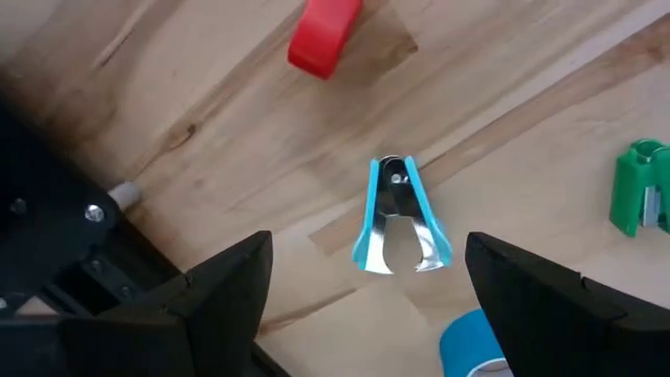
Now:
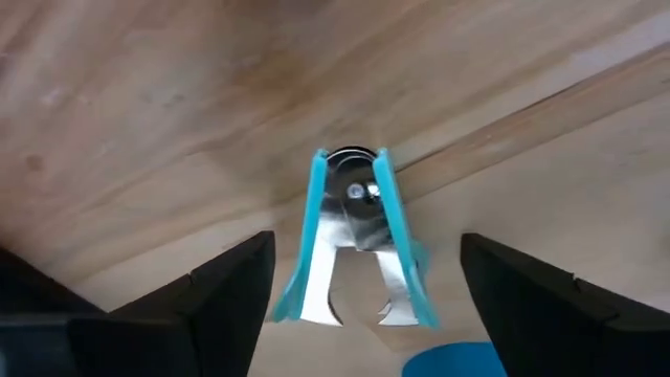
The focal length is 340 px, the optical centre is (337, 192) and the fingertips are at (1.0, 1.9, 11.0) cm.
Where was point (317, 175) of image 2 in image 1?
[374, 171]
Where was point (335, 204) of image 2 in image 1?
[385, 189]
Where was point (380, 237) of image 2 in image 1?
[414, 208]
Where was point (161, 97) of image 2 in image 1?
[283, 137]
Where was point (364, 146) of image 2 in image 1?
[400, 154]
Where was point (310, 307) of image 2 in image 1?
[371, 261]
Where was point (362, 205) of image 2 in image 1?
[400, 188]
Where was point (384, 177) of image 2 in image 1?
[413, 173]
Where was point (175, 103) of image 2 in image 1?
[291, 139]
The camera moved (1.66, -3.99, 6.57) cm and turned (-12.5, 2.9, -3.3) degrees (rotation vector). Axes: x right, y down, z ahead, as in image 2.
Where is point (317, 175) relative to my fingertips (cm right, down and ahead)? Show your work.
Same point in image 1: (374, 171)
Lens distortion: small
Without the rotation = (374, 171) rotated by (12.5, -2.9, 3.3) degrees = (361, 96)
Shift in y = 96 - 175 = -79 px
Pixels from centre = 96 - 192 = -96 px
Depth = (focal length * move down - pixels from centre * move ahead) / shift = (340 * (-3.99) - (-96) * 6.57) / (-79) = (-1356.6 - (-630.72)) / (-79) = -725.88 / (-79) = 9.2 cm
Right of the camera = (x - centre x) * depth / focal length = (317 - 337) * 9.2 / 340 = -0.5 cm
Down from the camera = (y - centre y) * depth / focal length = (175 - 192) * 9.2 / 340 = -0.5 cm
Offset = (right, down, depth) - fingertips = (-0.5, -0.5, 9.2) - (1.0, 1.9, 11.0) = (-1.5, -2.4, -1.8) cm
Would the fingertips close on that exact spot? no
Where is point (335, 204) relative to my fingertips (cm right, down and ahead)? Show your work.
Same point in image 1: (385, 189)
Lens distortion: small
Without the rotation = (385, 189) rotated by (12.5, -2.9, 3.3) degrees = (371, 116)
Shift in y = 116 - 204 = -88 px
Pixels from centre = 116 - 192 = -76 px
Depth = (focal length * move down - pixels from centre * move ahead) / shift = (340 * (-3.99) - (-76) * 6.57) / (-88) = (-1356.6 - (-499.32)) / (-88) = -857.28 / (-88) = 9.7 cm
Right of the camera = (x - centre x) * depth / focal length = (335 - 337) * 9.7 / 340 = -0.1 cm
Down from the camera = (y - centre y) * depth / focal length = (204 - 192) * 9.7 / 340 = 0.3 cm
Offset = (right, down, depth) - fingertips = (-0.1, 0.3, 9.7) - (1.0, 1.9, 11.0) = (-1.1, -1.6, -1.3) cm
Would the fingertips close on that exact spot? no
